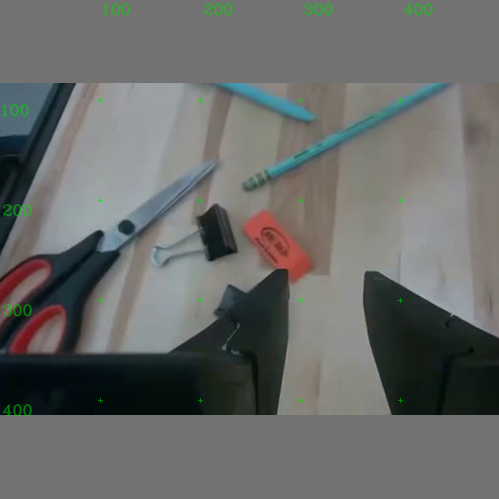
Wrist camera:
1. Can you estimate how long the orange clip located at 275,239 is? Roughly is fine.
about 51 mm
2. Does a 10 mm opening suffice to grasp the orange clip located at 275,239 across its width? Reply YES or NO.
NO
